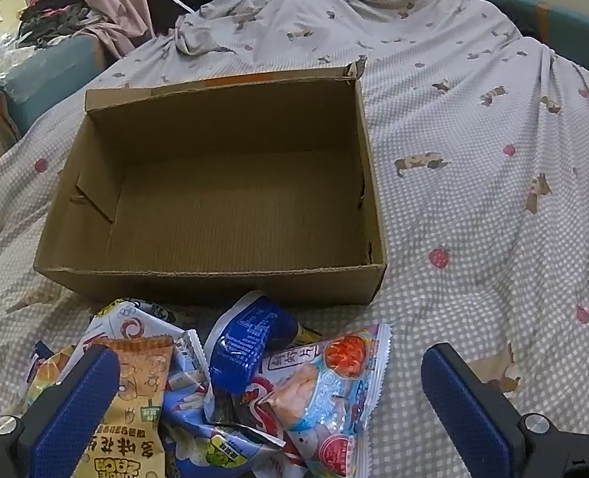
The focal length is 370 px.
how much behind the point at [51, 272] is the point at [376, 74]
39.3 cm
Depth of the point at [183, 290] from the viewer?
26.9 cm
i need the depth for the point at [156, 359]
20.3 cm
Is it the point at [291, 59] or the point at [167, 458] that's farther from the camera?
The point at [291, 59]
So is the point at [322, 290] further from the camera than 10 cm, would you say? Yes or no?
Yes
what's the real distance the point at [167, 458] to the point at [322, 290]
15.6 cm
